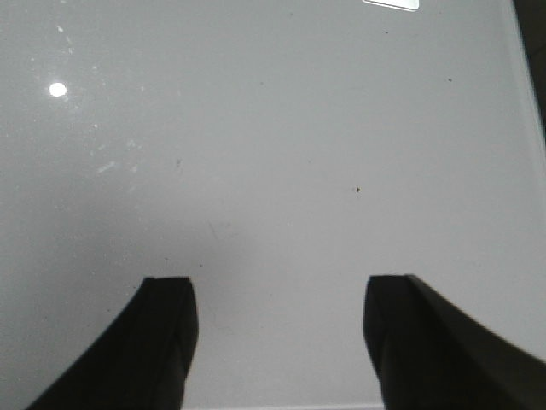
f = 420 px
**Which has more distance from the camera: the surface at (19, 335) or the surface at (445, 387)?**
the surface at (19, 335)

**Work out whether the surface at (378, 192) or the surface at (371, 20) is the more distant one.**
the surface at (371, 20)

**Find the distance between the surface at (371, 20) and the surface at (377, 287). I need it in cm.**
around 38.5 cm

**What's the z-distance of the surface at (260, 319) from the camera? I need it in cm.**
around 30.7 cm

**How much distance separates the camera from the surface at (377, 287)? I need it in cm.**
around 10.3 cm

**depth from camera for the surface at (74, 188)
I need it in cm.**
around 30.6 cm

